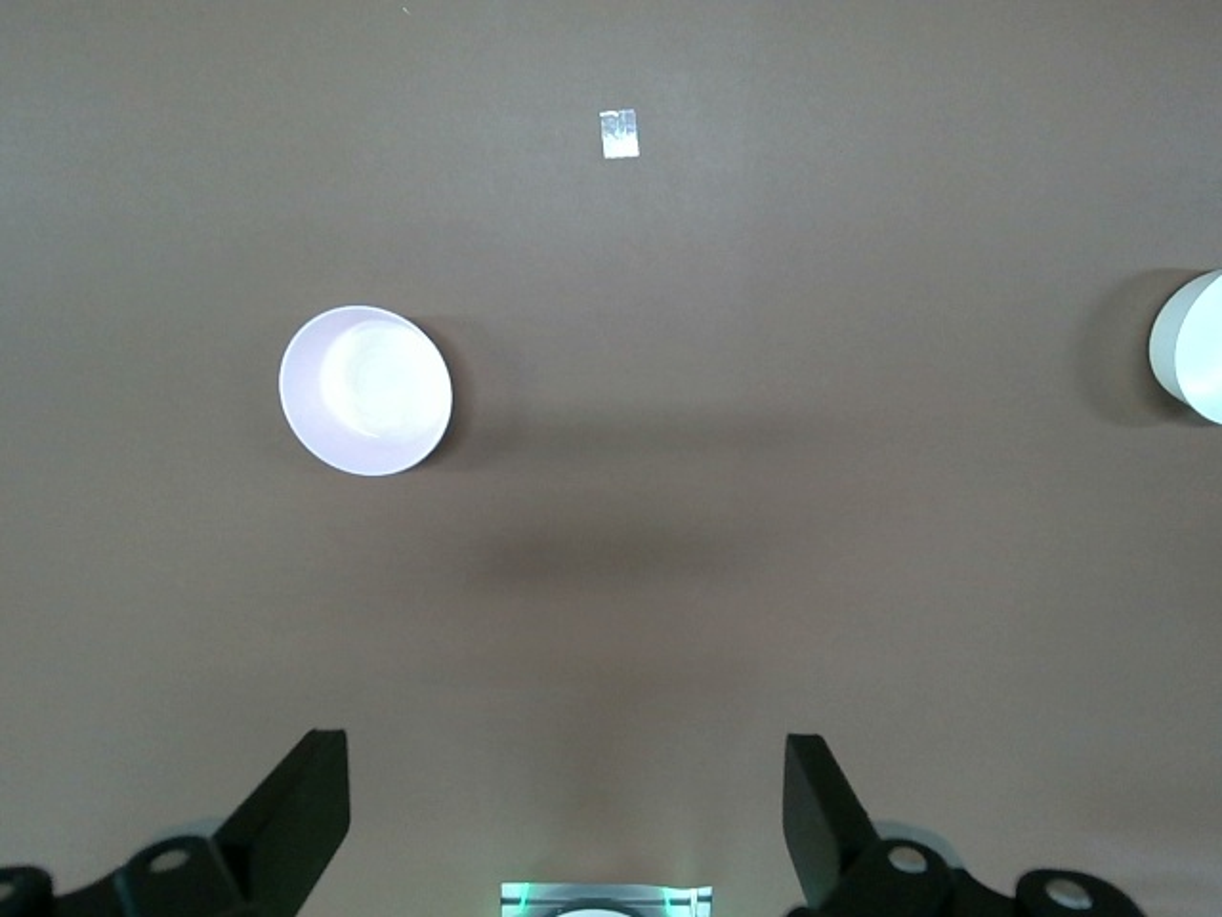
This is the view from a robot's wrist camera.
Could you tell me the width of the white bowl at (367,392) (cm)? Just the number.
12

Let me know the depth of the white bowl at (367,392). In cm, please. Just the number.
56

